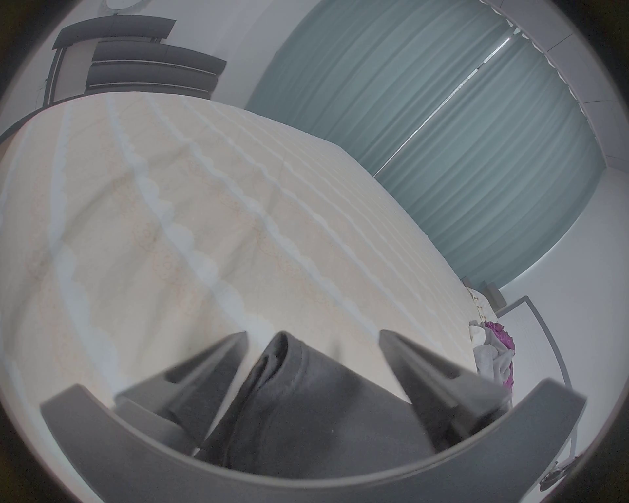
Operator: depth of the surface at 275,322
Report lengths in centimetres. Number only.
Robot: 10.8
Operator: Depth of the surface at 185,331 from the viewer? Report lengths in centimetres. Number only.
Robot: 7.2
Operator: The surface at 316,111: more than 60 centimetres from the lens or not? Yes or no?
Robot: yes
